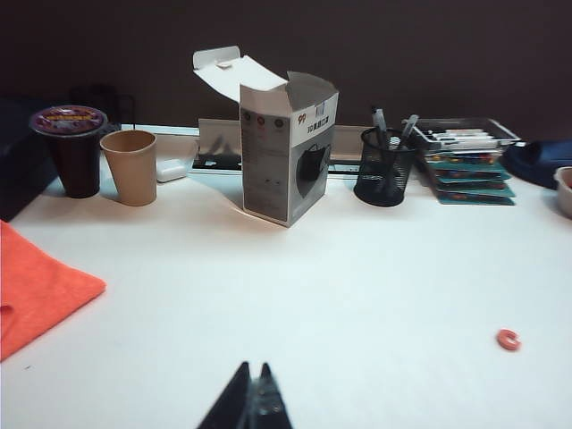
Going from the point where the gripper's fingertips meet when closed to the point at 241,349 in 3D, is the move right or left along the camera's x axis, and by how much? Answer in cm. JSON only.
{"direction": "left", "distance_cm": 4.3}

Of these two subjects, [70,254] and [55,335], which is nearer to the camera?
[55,335]

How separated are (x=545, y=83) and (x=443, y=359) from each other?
0.639 m

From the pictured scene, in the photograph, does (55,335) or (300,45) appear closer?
(55,335)

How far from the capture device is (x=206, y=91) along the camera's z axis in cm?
76.1

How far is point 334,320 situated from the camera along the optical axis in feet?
1.456

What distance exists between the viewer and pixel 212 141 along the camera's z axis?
0.785 meters

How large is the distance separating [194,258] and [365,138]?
0.321m

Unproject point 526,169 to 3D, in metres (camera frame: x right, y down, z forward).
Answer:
(0.429, -0.085, 0.751)

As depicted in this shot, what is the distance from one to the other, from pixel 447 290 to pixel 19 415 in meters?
0.451

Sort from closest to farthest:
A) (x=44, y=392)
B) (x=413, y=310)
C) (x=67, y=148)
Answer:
1. (x=44, y=392)
2. (x=413, y=310)
3. (x=67, y=148)

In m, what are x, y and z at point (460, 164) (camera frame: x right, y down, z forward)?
(0.285, -0.088, 0.696)

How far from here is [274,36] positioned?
0.708 m

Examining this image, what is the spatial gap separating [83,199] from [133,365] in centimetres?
32.5

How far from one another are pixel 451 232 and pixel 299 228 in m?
0.224

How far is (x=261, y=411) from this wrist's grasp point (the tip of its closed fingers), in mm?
16

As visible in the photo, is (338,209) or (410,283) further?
(338,209)

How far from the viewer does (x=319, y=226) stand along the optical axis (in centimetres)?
59.1

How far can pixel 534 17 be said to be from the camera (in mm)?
710

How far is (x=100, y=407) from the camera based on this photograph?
1.138 ft

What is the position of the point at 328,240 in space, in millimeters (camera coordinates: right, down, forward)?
(48, 35, 563)

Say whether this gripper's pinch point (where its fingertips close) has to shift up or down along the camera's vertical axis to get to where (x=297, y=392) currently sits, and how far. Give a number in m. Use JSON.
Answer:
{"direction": "down", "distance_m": 0.123}

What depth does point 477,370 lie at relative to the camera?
40.2 cm

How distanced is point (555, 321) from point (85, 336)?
1.670ft

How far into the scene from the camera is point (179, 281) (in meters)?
0.478

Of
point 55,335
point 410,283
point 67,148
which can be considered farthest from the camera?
point 67,148

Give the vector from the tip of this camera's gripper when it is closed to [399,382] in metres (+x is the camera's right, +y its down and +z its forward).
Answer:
(0.109, 0.120, 0.290)
